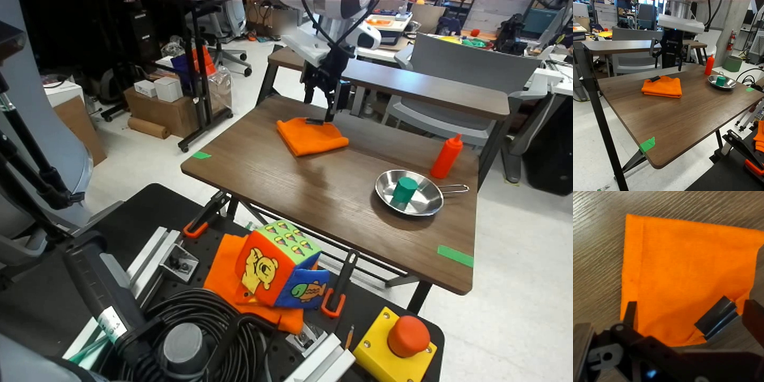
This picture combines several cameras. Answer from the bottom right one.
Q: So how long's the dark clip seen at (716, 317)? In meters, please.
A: 0.053 m
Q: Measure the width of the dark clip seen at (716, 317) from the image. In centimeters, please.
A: 2.8 cm
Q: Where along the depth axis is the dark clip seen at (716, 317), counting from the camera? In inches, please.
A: 9.3 in
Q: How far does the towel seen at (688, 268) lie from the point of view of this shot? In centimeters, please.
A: 23.3 cm
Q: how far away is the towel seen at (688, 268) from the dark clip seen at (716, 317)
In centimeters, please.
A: 7.0 cm
